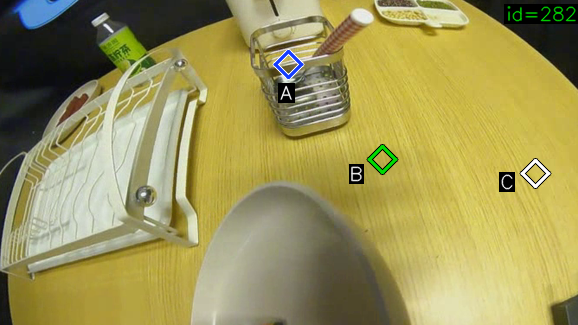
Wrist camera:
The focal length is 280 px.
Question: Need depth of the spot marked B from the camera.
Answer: roughly 23.9 centimetres

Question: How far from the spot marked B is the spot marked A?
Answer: roughly 12.3 centimetres

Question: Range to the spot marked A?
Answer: roughly 19.2 centimetres

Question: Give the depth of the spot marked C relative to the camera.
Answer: roughly 18.8 centimetres

